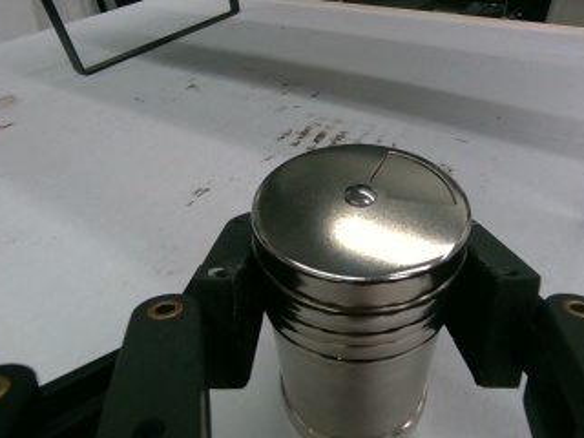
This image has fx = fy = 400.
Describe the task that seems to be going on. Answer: A gripper seems to be grasping a shiny metal container, perhaps to pick it up or set it down.
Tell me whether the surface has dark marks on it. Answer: Yes, it does.
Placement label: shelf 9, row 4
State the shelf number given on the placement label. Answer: The label gives shelf 9.
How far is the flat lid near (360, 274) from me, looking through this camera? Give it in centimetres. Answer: 5.7 centimetres
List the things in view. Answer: In view are a silver metal container with a round lid, black gripper fingers, a marked white surface and a thin black frame.
